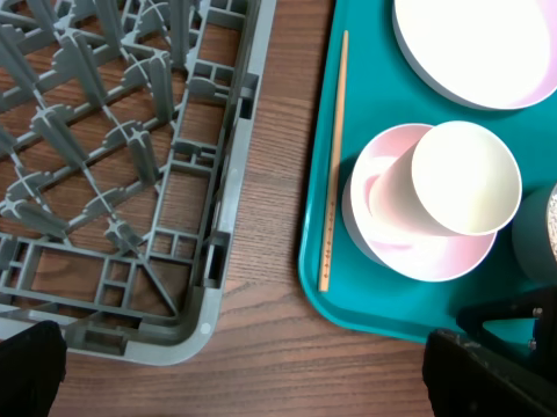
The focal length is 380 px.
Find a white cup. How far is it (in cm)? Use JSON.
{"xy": [447, 191], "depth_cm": 23.5}
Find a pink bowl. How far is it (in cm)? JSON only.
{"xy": [432, 258], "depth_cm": 28.3}
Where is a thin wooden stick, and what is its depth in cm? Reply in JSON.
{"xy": [331, 207], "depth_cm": 31.0}
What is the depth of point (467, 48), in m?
0.37
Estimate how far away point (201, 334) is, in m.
0.18
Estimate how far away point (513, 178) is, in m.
0.24
